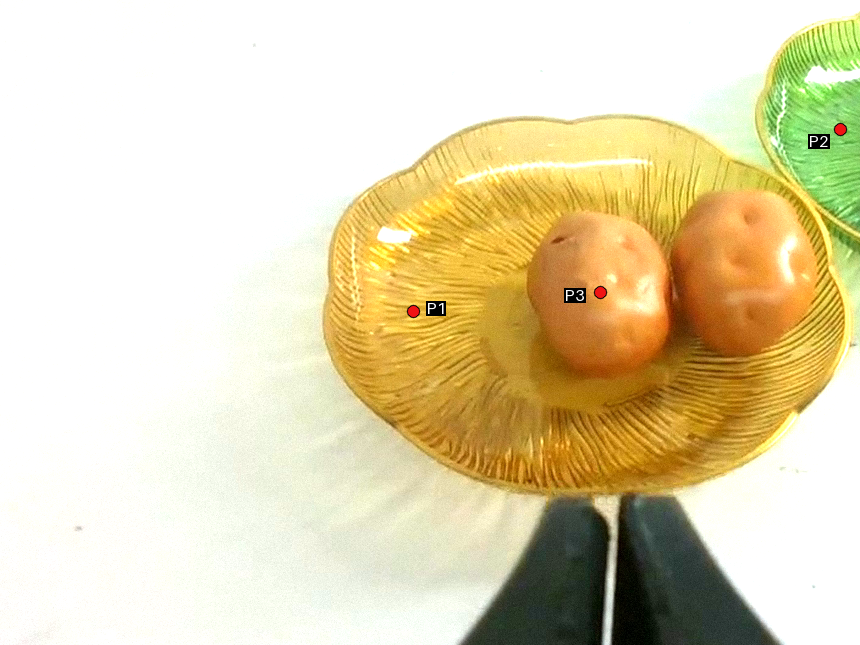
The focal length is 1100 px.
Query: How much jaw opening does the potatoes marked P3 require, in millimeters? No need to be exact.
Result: About 64 mm.
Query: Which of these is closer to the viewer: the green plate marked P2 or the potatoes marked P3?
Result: The potatoes.
